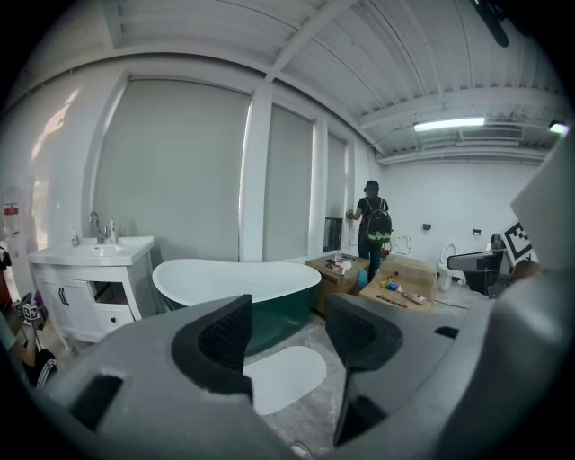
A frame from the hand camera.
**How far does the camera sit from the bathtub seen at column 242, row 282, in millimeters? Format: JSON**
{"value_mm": 1214}

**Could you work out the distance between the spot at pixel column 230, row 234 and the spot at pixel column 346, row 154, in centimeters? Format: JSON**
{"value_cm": 249.4}

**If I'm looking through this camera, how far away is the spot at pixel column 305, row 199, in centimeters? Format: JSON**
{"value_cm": 189.2}

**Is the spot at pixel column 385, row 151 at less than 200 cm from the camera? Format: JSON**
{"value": false}

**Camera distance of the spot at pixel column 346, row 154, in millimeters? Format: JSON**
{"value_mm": 2313}

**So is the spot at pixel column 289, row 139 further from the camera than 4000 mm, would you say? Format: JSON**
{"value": false}

